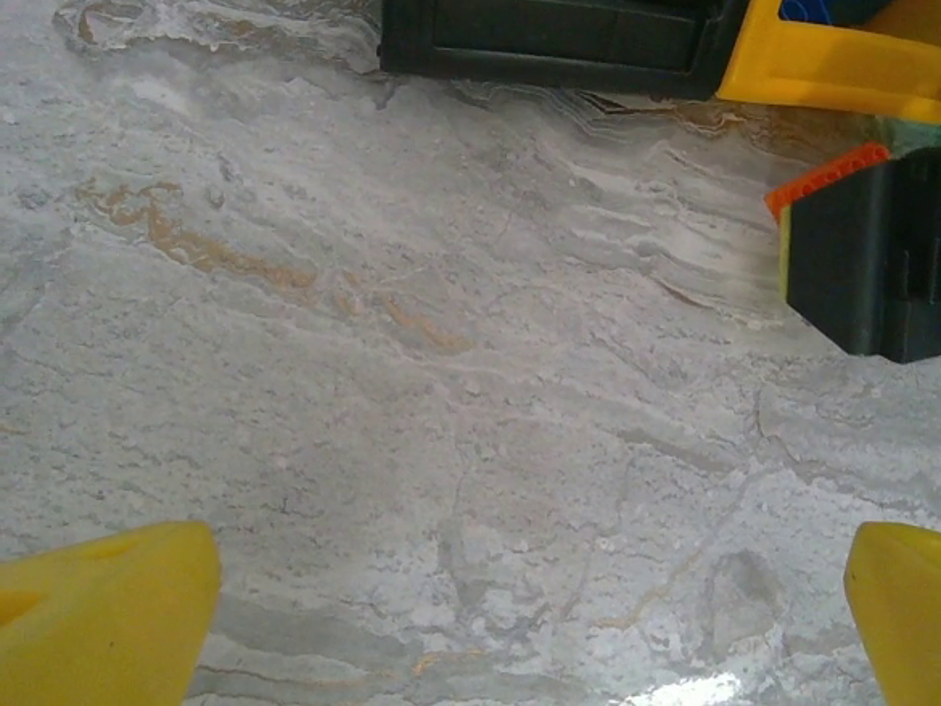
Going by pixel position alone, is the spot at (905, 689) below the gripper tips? yes
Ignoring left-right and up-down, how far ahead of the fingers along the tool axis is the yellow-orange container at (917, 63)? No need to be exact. 20 cm
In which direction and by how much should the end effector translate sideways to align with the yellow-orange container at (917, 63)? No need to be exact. right: 15 cm
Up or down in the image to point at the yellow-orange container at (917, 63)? up
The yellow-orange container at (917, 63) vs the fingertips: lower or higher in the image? higher
